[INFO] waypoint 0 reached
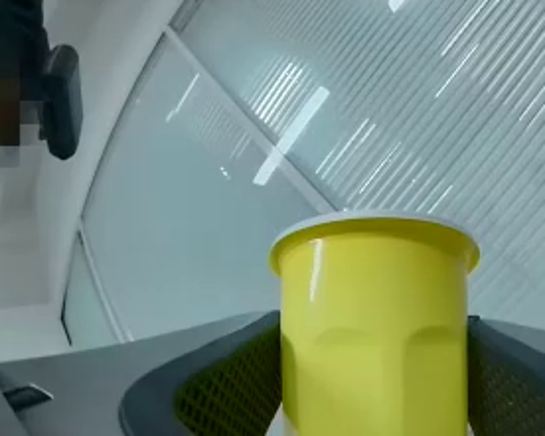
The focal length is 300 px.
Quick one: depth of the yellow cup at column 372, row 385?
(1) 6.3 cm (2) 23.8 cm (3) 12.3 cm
(1)
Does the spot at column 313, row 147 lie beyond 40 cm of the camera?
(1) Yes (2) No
(1)
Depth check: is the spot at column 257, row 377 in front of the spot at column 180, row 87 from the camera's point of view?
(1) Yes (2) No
(1)
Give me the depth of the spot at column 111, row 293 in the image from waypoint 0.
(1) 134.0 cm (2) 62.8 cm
(1)
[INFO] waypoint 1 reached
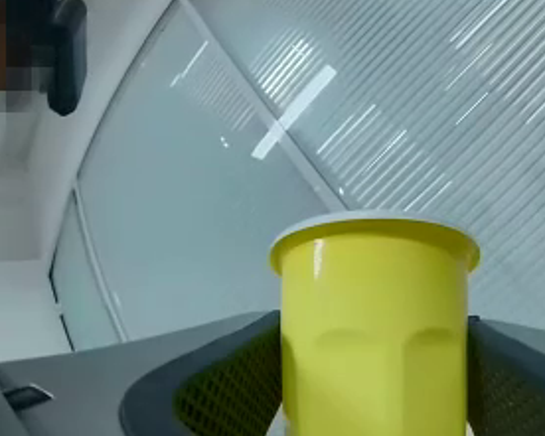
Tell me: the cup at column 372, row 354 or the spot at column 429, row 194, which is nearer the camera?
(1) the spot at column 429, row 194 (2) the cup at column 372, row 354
(2)
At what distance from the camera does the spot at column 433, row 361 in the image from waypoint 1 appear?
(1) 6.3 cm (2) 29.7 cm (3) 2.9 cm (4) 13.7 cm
(1)
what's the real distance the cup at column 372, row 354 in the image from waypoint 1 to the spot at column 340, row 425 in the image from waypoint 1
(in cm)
2.0 cm.
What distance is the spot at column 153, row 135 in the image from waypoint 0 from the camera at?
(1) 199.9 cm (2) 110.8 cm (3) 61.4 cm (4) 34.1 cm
(2)
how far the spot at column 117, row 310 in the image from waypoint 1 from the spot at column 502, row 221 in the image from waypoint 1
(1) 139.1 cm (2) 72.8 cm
(1)
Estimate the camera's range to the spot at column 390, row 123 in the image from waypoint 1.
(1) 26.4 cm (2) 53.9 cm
(2)
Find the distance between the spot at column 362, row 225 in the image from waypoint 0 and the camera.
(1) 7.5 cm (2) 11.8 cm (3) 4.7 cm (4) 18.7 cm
(1)
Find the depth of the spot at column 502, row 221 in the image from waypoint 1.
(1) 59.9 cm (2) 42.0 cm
(2)
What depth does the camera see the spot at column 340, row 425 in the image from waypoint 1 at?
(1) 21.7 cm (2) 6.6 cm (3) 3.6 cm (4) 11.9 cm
(2)
